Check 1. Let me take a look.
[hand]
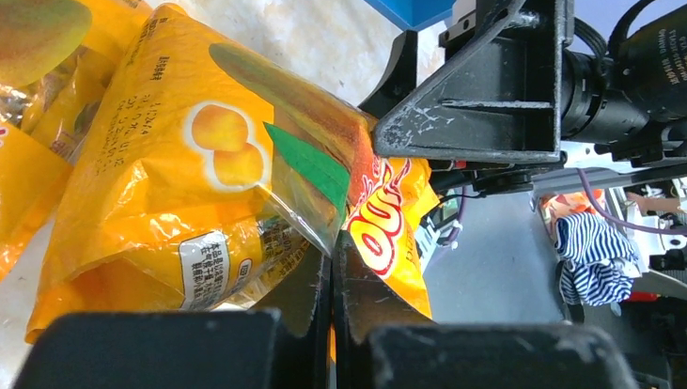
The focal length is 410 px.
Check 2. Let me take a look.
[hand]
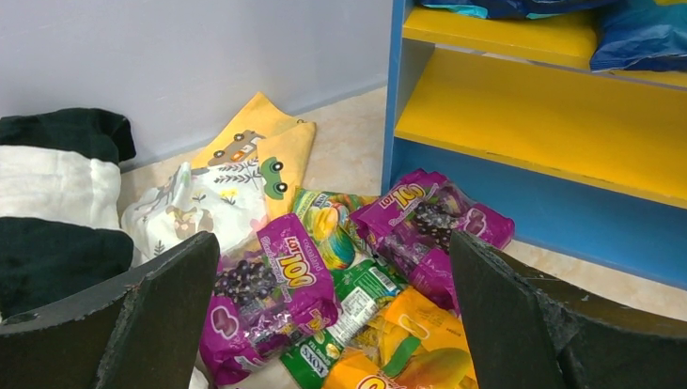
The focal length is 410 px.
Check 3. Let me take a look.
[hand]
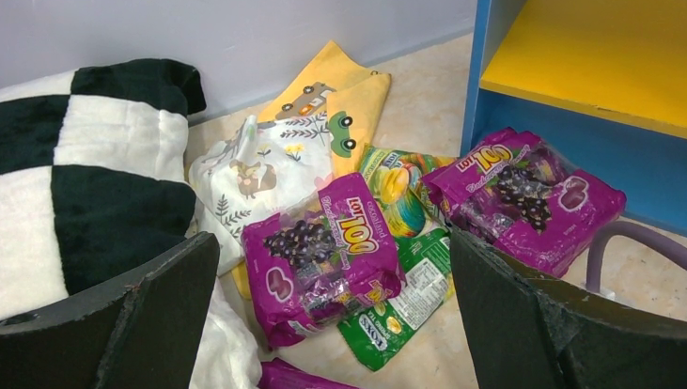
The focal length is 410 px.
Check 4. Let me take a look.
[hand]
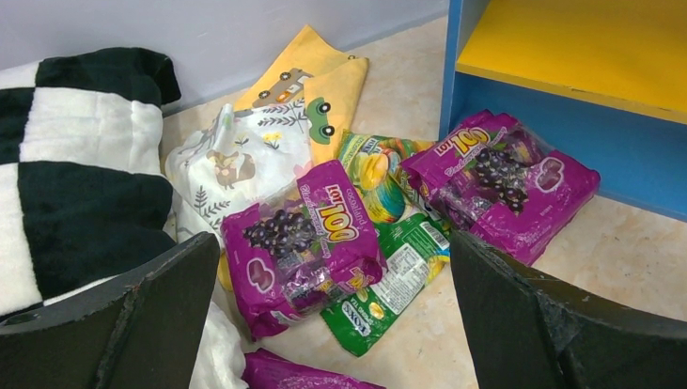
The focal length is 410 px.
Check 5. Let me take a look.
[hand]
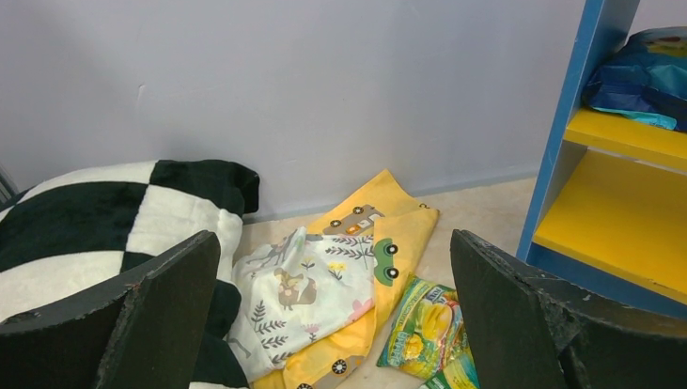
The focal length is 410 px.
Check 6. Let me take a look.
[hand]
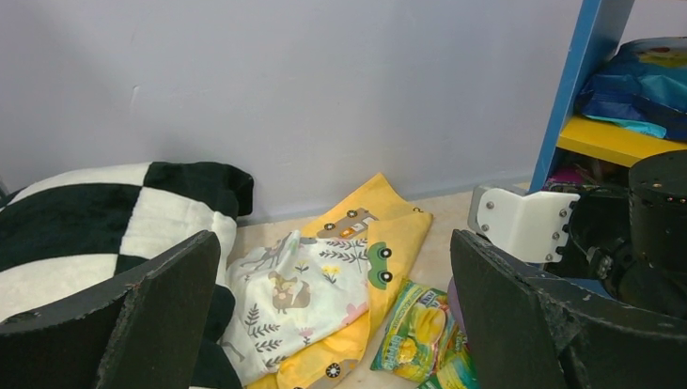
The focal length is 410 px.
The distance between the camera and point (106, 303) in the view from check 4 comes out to 8.1 centimetres.
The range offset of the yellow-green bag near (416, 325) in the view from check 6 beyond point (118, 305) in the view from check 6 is 42.5 centimetres.
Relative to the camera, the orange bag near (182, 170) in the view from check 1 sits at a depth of 10.2 centimetres.
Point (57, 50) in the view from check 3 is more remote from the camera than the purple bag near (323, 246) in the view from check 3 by 13.5 centimetres.
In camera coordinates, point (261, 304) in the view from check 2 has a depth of 43.2 centimetres.
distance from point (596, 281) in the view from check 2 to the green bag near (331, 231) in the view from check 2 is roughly 34.2 centimetres
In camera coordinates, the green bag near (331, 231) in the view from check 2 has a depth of 53.9 centimetres.
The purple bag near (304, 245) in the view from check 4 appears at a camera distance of 40.9 centimetres.
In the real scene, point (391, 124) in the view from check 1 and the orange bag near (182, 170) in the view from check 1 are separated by 9.4 centimetres, point to point.
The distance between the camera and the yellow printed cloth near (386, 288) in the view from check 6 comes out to 56.6 centimetres.
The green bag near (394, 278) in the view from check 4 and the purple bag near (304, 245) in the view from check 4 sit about 9.8 centimetres from each other.
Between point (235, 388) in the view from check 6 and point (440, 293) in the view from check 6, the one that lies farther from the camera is point (440, 293) in the view from check 6.
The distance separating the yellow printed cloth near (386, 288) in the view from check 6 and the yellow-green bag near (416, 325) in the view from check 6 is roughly 7.4 centimetres.
